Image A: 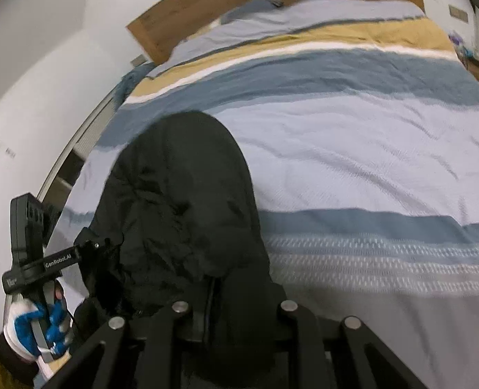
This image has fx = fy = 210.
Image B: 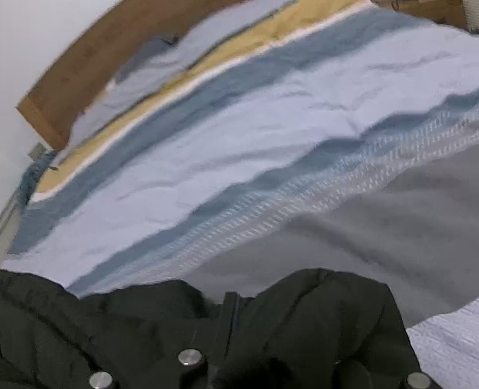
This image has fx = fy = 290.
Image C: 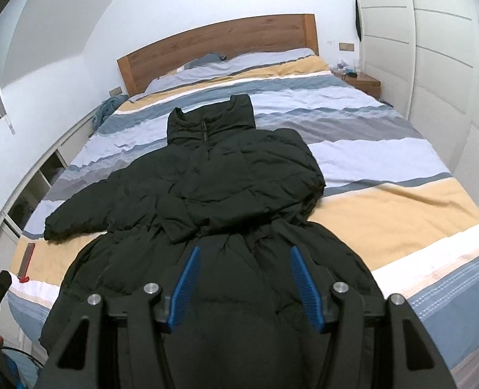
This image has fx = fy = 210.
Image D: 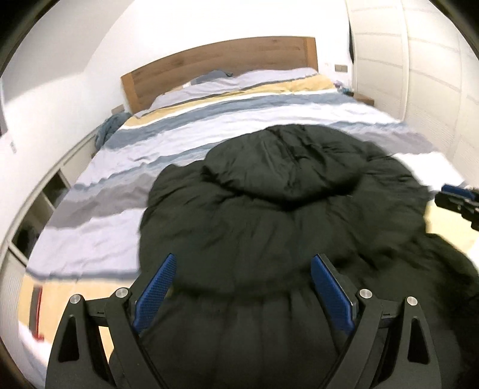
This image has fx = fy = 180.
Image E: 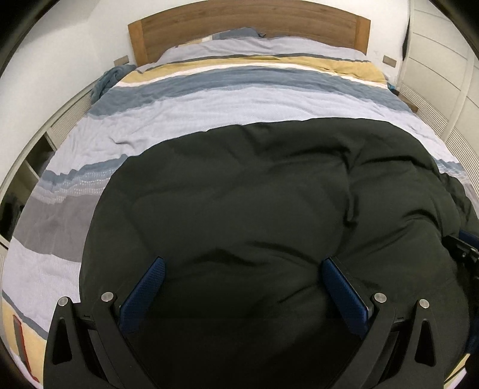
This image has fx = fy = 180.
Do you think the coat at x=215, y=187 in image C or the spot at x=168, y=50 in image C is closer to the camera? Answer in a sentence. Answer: The coat at x=215, y=187 in image C is closer to the camera.
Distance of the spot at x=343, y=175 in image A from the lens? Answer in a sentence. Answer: The camera is 298 mm from the spot at x=343, y=175 in image A.
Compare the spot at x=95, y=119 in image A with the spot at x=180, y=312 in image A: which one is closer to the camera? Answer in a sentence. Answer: The nearer one is the spot at x=180, y=312 in image A.
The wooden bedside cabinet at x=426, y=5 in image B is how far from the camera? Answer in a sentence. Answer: The depth is 847 mm.
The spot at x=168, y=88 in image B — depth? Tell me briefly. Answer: Roughly 1066 mm.
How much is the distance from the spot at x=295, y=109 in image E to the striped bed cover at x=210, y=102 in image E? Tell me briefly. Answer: Just about 246 mm.
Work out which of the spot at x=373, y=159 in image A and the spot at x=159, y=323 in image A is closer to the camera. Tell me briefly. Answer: Going with the spot at x=159, y=323 in image A.
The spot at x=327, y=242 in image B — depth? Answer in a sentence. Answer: The spot at x=327, y=242 in image B sits about 270 mm away.
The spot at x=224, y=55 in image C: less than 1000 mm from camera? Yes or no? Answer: No
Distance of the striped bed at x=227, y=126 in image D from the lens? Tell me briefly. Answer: 710 mm.
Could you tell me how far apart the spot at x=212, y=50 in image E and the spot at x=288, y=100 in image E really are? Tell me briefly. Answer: About 775 mm, straight-line.
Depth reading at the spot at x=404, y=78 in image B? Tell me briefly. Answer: Maybe 393 mm.
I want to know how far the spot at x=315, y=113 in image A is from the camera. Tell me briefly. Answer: Depth: 399 mm.
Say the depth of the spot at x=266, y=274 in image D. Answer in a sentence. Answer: It's about 180 mm away.
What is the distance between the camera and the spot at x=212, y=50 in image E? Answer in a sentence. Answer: It's 816 mm away.
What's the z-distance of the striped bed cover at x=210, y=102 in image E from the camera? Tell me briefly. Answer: Roughly 481 mm.
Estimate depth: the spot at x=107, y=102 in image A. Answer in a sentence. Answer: The depth is 1423 mm.
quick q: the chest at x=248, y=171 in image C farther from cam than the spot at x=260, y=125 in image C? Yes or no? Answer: No
